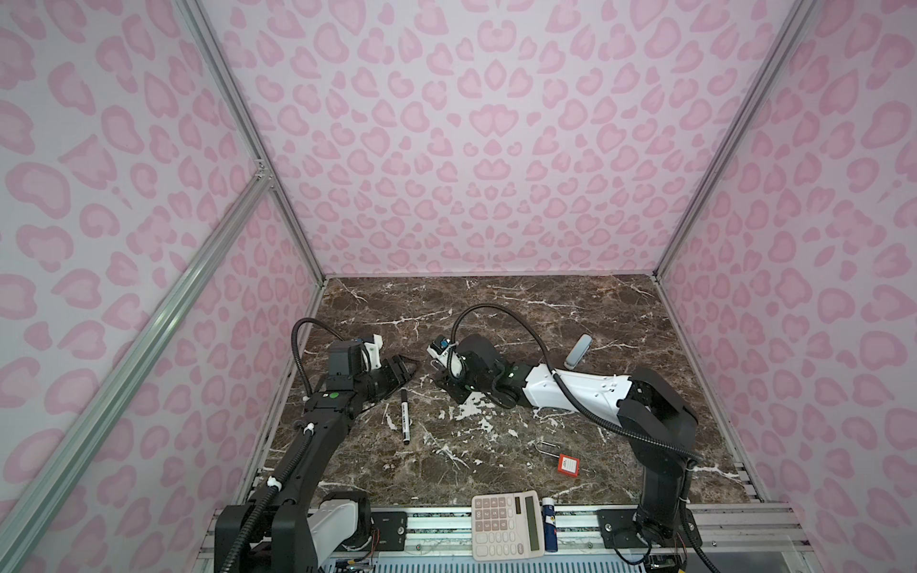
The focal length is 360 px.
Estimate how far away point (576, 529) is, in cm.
76.3
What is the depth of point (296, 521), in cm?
40.0
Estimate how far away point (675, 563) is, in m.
0.730
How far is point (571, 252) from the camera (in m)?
1.208
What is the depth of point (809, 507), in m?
0.734
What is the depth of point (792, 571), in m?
0.704
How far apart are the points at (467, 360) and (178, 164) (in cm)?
67.6
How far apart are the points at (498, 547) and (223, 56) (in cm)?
117.8
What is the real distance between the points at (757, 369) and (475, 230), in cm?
83.1
